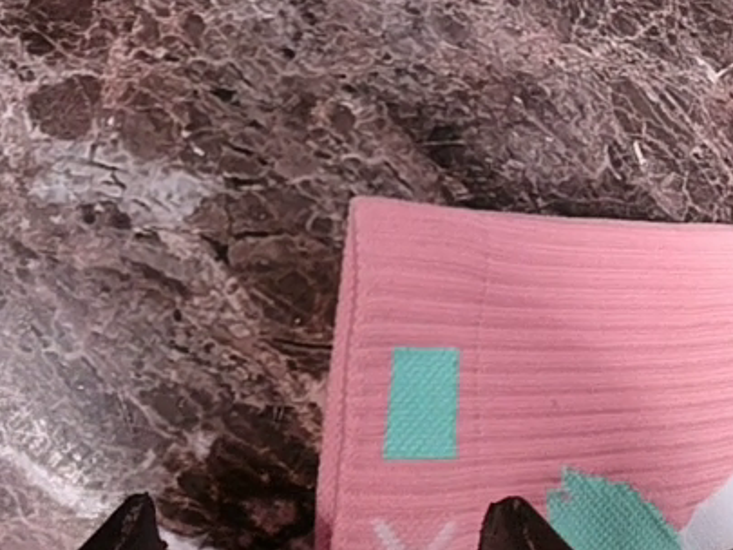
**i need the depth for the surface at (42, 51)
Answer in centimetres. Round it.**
Roughly 12 centimetres.

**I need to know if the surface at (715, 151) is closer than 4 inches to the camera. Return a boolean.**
False

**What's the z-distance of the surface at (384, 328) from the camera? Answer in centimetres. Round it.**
Roughly 11 centimetres.

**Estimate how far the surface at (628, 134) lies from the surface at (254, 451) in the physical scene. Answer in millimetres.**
Roughly 115 millimetres.

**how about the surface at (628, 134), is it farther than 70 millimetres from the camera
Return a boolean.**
True

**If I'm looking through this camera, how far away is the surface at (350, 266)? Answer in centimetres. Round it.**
Roughly 12 centimetres.

